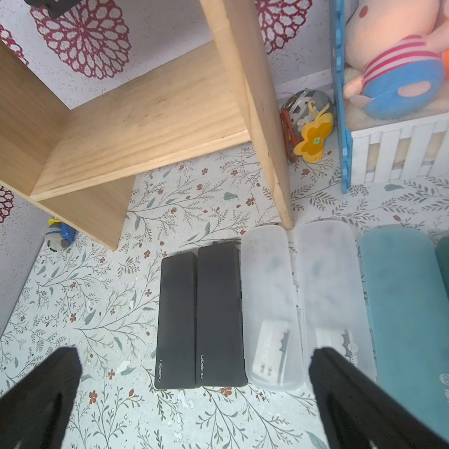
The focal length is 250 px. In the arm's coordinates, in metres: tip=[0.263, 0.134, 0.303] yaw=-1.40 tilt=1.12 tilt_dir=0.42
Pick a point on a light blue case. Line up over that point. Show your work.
Light blue case: pixel (423, 375)
Going straight down, the gripper lands at: (302, 391)
Error right in the image ≈ 0.126 m
Error up in the image ≈ 0.013 m
Image right, in the arm's axes = (cos(yaw), sin(yaw)) = (cos(-1.40), sin(-1.40)) = (0.170, -0.985)
Image up, in the arm's axes = (-sin(yaw), cos(yaw)) = (0.985, 0.170)
Move = error right × image right + error up × image up = 0.126 × (0.170, -0.985) + 0.013 × (0.985, 0.170) = (0.034, -0.122) m
Goal = tip + move = (0.263, 0.134) + (0.034, -0.122) = (0.297, 0.012) m
Distance to move = √(0.034² + (-0.122)²) = 0.127 m
Lined up to begin with (within 0.02 m)? 0.127 ≥ 0.02, so no
